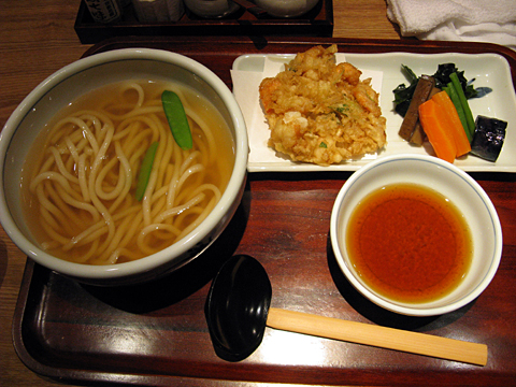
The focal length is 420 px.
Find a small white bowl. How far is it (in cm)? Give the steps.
Position in the image: (448, 189)
Edges: (347, 181), (496, 269)
Apparent size = √((496 − 347)² + (269 − 181)²) = 173 px
Actual size ≈ 12.1 cm
Distance from the camera = focal length × actual size ÷ apparent size = 420 × 12.1 ÷ 173 = 29.4 cm
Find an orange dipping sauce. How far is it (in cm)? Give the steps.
Position in the image: (409, 243)
Edges: (353, 213), (464, 273)
Apparent size = √((464 − 353)² + (273 − 213)²) = 126 px
Actual size ≈ 8.9 cm
Distance from the camera = focal length × actual size ÷ apparent size = 420 × 8.9 ÷ 126 = 29.7 cm
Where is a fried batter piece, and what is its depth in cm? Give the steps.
Position in the image: (321, 110)
Edges: (264, 79), (384, 144)
Apparent size = √((384 − 264)² + (144 − 79)²) = 136 px
Actual size ≈ 11.4 cm
Distance from the camera = focal length × actual size ÷ apparent size = 420 × 11.4 ÷ 136 = 35.2 cm
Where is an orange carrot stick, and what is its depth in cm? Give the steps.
Position in the image: (454, 123)
Edges: (441, 91), (466, 154)
Apparent size = √((466 − 441)² + (154 − 91)²) = 68 px
Actual size ≈ 5.4 cm
Distance from the camera = focal length × actual size ÷ apparent size = 420 × 5.4 ÷ 68 = 33.4 cm
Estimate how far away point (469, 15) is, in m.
0.415
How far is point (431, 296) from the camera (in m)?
0.279
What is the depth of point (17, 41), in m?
0.433
